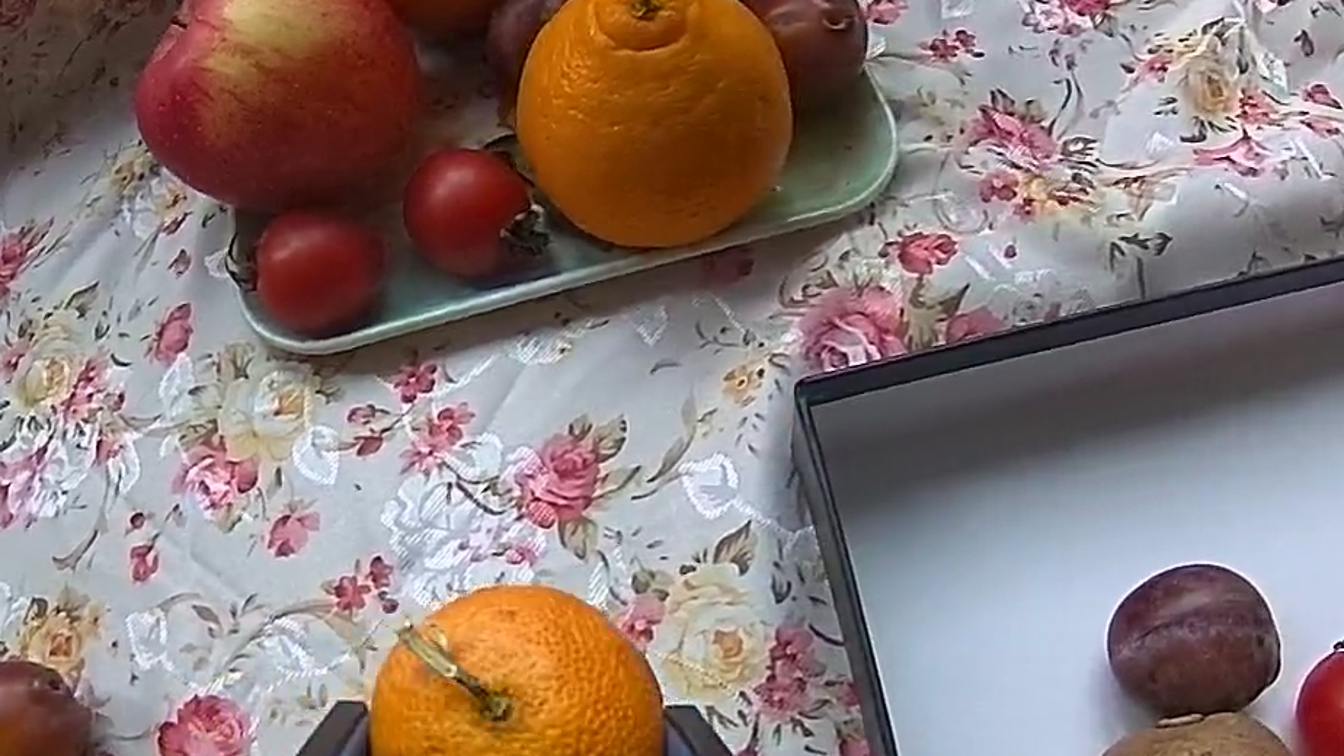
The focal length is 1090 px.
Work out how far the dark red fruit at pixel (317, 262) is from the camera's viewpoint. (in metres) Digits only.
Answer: 0.273
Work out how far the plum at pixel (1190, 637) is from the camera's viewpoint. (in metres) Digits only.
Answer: 0.193
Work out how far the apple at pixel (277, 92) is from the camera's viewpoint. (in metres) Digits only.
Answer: 0.249
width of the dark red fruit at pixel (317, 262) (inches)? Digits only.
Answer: 1.3
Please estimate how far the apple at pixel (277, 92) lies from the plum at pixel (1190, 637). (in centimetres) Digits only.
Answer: 24.2
